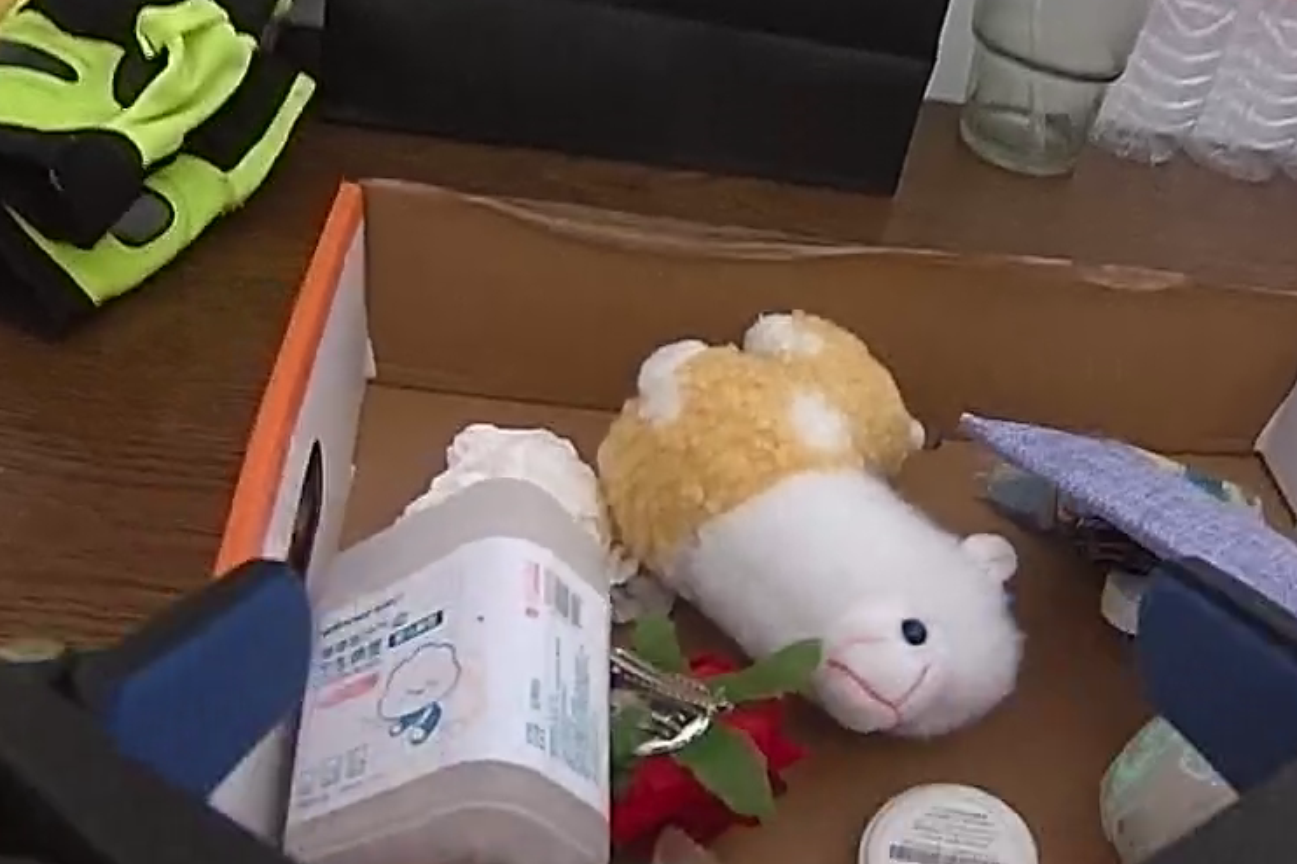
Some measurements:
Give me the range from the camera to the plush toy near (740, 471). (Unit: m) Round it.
~0.31 m
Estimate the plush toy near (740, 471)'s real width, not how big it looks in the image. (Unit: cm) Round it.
~12 cm
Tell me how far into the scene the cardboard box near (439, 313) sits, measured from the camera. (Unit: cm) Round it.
~38 cm
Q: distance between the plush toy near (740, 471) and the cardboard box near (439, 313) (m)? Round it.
~0.12 m
